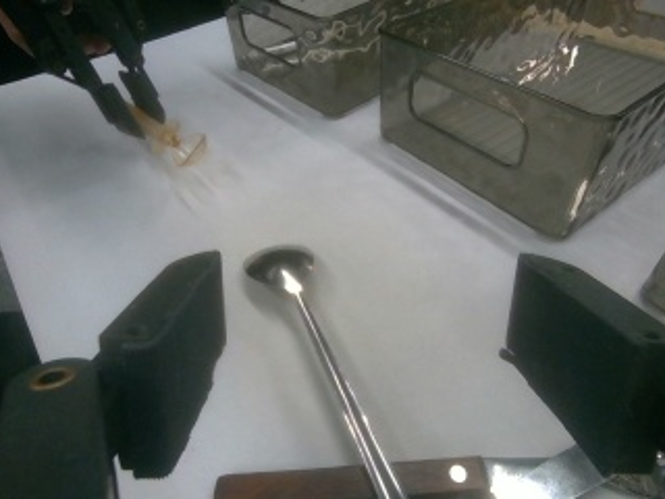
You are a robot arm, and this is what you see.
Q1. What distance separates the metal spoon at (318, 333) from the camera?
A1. About 21 centimetres.

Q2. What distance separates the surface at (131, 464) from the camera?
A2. About 7 centimetres.

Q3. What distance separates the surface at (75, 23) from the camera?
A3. About 29 centimetres.

